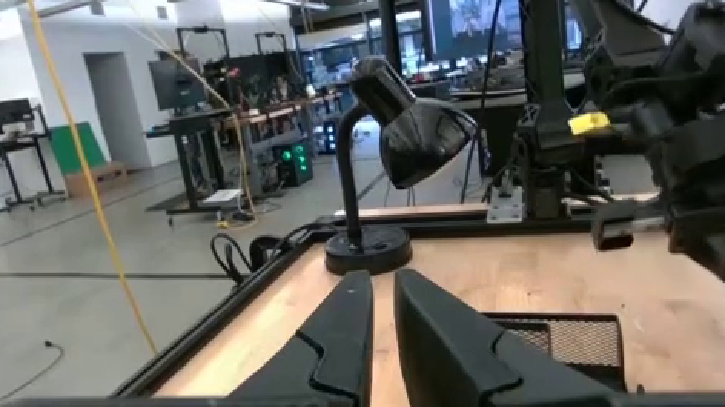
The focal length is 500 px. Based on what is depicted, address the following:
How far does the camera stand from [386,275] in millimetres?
667

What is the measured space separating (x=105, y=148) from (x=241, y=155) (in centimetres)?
248.8

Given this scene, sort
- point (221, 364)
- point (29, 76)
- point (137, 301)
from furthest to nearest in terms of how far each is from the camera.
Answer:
point (29, 76) > point (137, 301) > point (221, 364)

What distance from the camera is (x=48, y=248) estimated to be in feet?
14.39

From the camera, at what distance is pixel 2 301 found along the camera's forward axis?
320.5cm

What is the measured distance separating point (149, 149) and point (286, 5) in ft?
8.31

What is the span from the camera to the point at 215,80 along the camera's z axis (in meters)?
4.67

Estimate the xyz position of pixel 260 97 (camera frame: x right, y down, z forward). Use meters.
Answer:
(-1.065, -1.096, 5.084)

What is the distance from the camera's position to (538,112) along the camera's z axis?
0.68 metres

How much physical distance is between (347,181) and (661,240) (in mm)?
412

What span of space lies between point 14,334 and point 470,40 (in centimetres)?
287.5

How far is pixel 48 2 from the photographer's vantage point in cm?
551.5

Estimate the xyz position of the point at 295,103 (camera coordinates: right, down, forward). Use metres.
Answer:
(-0.722, -1.066, 5.273)

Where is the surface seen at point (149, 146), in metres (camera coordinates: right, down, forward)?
(-2.771, -0.738, 6.284)

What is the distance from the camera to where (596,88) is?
0.51 m

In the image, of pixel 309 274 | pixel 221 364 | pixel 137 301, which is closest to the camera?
pixel 221 364

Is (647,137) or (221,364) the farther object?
(221,364)

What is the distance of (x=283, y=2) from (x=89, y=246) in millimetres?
3429

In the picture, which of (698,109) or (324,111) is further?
(324,111)

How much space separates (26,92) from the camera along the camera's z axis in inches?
224.25

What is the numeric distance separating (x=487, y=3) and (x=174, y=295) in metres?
2.36

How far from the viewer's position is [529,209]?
75.0 cm
